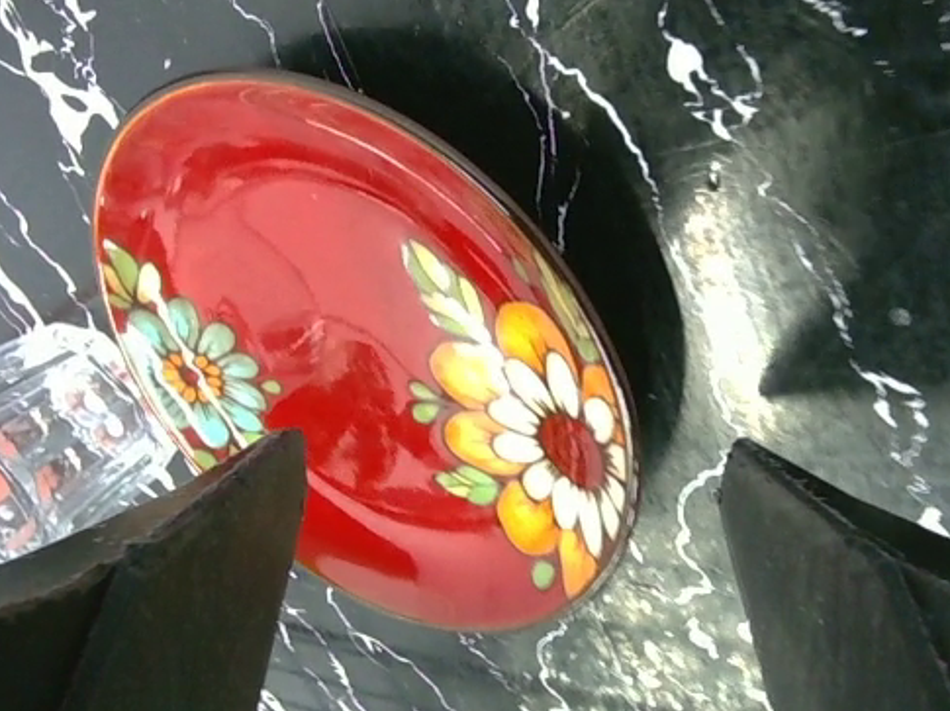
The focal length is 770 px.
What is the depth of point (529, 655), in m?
0.245
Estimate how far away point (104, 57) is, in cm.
19.3
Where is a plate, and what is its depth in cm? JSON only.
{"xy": [314, 271], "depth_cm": 18.8}
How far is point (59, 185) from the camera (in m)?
0.231
